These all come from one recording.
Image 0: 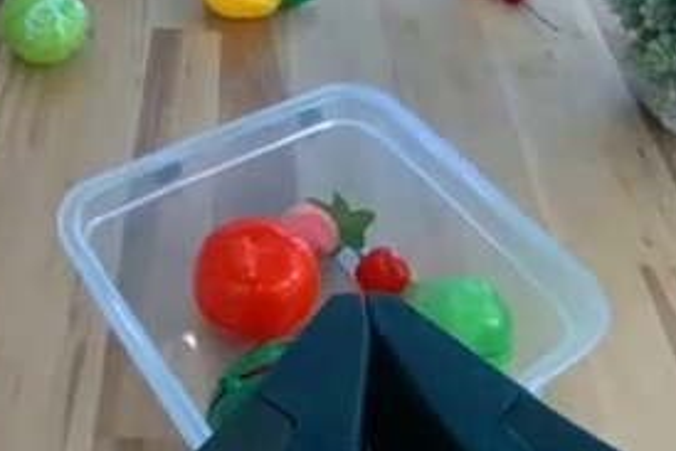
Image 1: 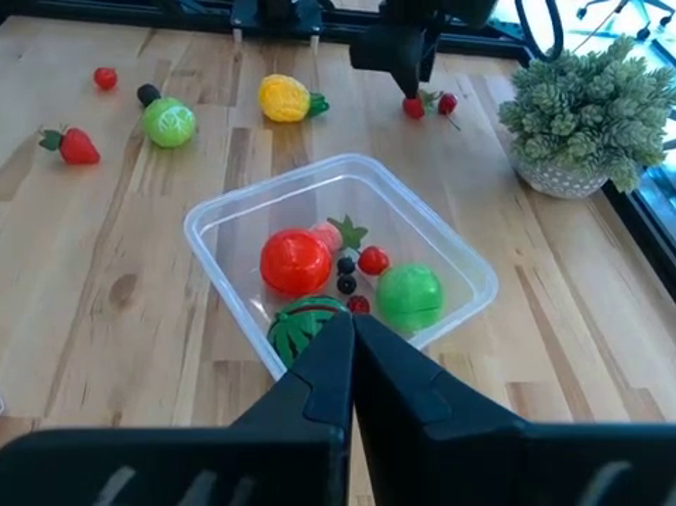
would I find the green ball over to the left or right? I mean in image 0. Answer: left
